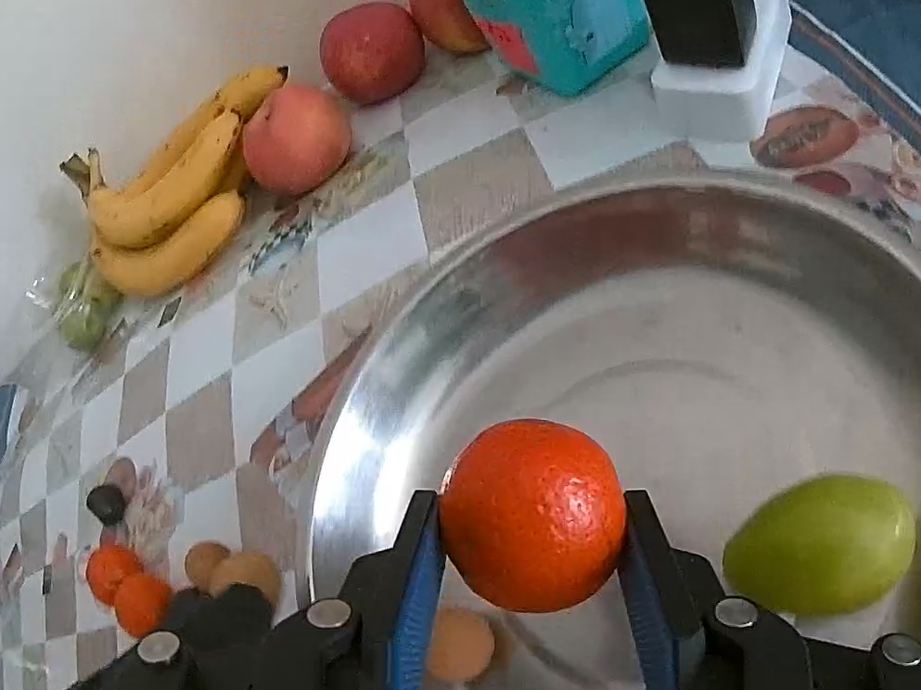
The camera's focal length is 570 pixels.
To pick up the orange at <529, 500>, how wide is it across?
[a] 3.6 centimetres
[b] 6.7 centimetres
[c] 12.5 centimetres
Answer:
a
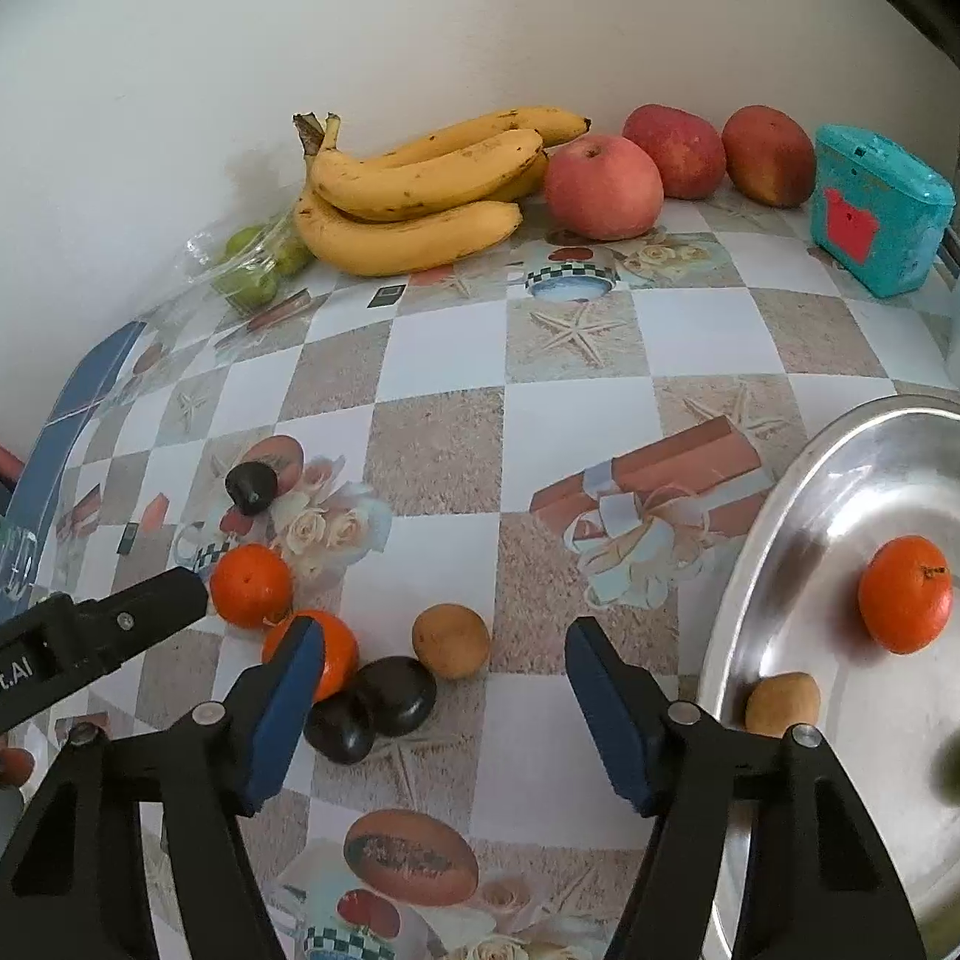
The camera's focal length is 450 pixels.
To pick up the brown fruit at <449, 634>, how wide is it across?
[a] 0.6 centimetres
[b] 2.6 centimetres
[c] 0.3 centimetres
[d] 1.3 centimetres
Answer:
b
